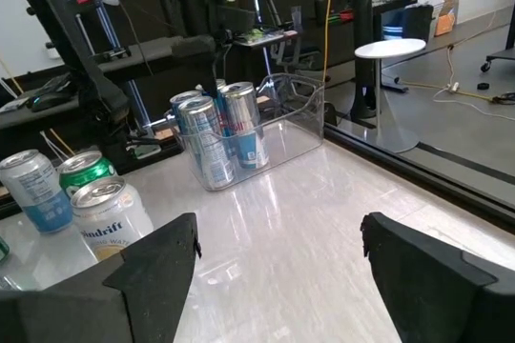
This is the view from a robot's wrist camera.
Which direction would be a mistaken instruction for sliding from the silver can located at (x=238, y=91) over to the green can located at (x=86, y=167) in this image, right or left? Answer: right
To stack the silver can located at (x=238, y=91) on top of the green can located at (x=86, y=167), which way across the picture must the silver can located at (x=238, y=91) be moved, right or left? Answer: left
